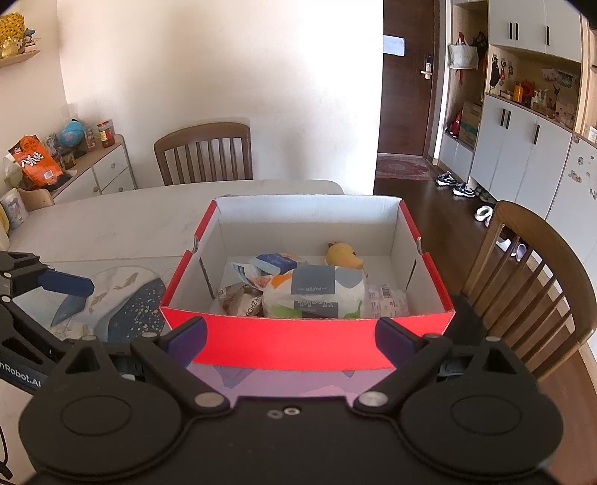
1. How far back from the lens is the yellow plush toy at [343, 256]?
37.5 centimeters.
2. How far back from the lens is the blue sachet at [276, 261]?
37.0 centimeters.
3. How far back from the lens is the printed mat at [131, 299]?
38.7 centimeters.
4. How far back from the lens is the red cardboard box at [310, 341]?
24.9 centimeters.
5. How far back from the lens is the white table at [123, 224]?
55.8 centimeters.
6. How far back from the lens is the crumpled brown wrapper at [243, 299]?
33.2 centimeters.
